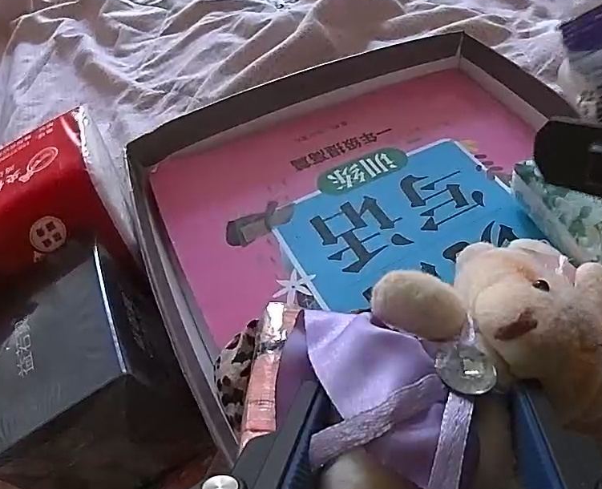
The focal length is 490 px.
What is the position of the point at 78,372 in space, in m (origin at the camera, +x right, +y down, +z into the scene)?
(-0.073, 0.038, 0.142)

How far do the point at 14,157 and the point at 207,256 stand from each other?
10.5 cm

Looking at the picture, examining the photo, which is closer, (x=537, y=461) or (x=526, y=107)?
(x=537, y=461)

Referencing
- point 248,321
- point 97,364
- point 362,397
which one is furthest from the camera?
point 248,321

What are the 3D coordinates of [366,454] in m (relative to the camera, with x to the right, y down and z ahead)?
(0.012, 0.043, 0.094)

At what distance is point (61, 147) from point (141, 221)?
5.1cm

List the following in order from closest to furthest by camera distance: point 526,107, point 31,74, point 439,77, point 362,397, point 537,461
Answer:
point 537,461, point 362,397, point 526,107, point 439,77, point 31,74

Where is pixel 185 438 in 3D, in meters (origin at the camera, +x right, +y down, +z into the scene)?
(-0.046, 0.070, 0.171)

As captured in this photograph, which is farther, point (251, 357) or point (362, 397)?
point (251, 357)

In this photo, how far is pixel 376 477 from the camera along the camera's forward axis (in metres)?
0.091

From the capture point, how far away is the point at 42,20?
1.472 feet

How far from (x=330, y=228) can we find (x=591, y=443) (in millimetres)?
167

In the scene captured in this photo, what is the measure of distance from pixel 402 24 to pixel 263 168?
195mm

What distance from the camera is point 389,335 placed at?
0.112m

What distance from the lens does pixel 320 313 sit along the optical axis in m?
0.127

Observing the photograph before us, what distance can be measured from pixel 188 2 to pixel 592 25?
43.8cm

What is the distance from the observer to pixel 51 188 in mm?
175

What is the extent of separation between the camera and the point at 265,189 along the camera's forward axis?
9.95 inches

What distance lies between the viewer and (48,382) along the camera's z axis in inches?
5.59

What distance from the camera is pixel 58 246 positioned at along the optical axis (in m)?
0.183

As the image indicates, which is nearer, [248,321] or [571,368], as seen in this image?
[571,368]

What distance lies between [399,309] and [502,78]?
217mm

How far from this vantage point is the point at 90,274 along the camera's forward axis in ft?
0.550
